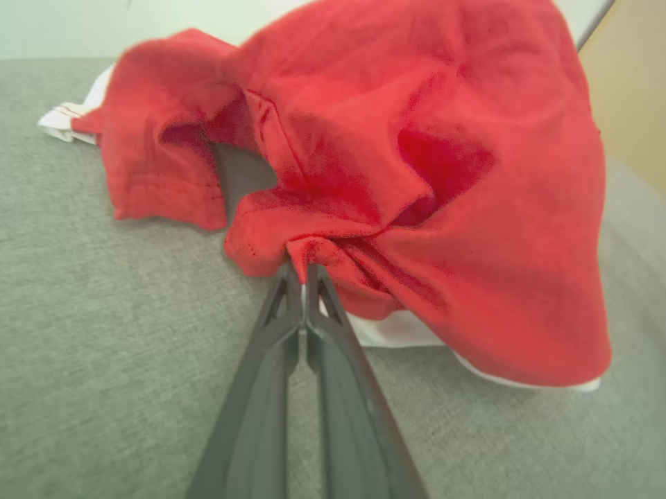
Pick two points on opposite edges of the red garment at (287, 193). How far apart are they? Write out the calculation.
Actual size ≈ 16.8 cm
Opposite edges: (109, 193), (603, 193)
Size in pixels = 603 − 109 = 494 px
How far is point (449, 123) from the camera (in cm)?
10.1
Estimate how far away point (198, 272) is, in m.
0.13
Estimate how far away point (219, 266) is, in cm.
13.5
